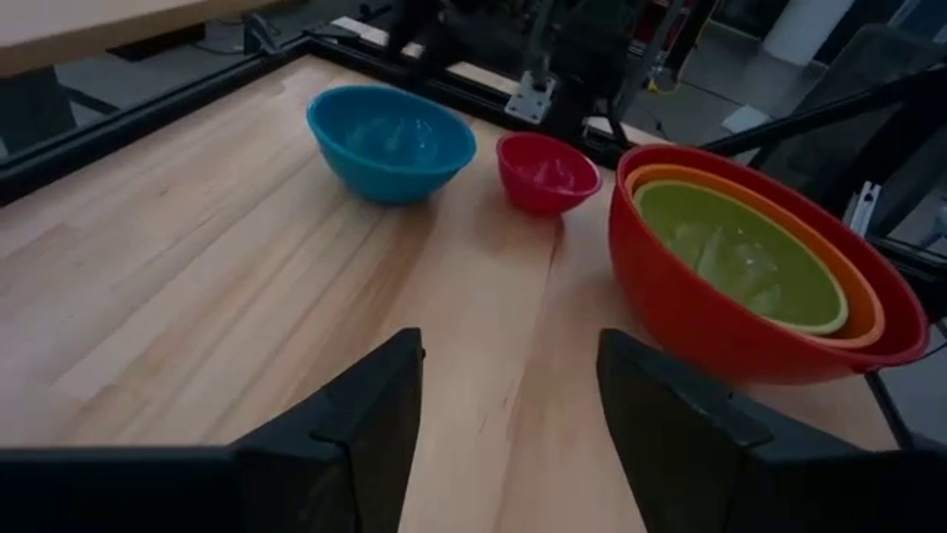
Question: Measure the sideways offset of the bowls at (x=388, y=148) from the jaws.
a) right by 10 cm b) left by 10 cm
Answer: b

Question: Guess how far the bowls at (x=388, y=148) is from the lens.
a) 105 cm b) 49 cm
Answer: b

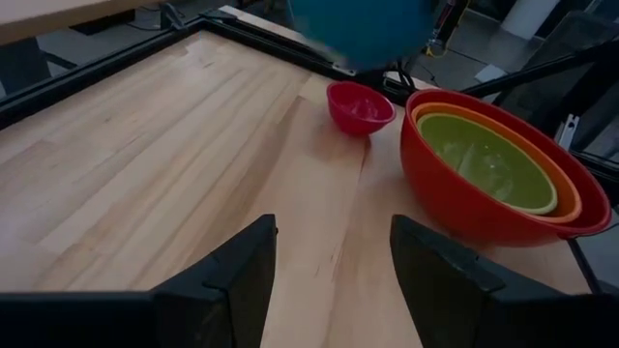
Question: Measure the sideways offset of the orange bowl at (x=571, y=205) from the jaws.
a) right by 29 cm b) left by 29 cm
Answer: a

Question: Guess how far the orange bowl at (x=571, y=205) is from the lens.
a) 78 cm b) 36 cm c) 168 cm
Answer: b

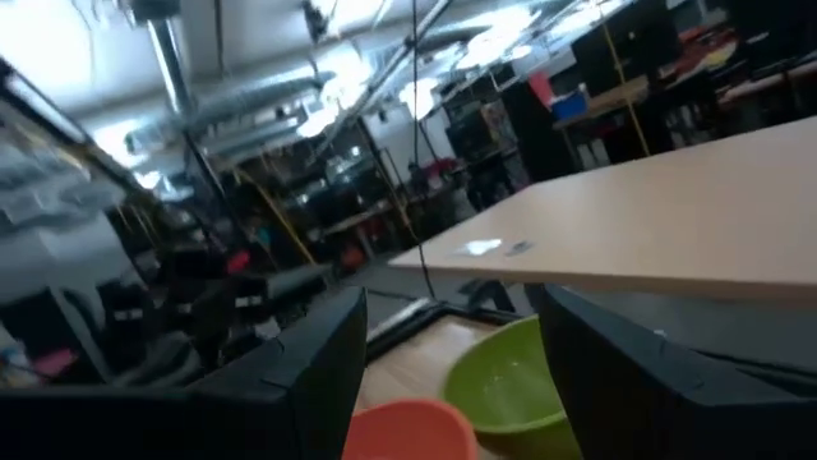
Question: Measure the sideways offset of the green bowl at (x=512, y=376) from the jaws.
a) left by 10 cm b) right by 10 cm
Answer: b

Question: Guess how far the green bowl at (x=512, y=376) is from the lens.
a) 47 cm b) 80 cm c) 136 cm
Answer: a

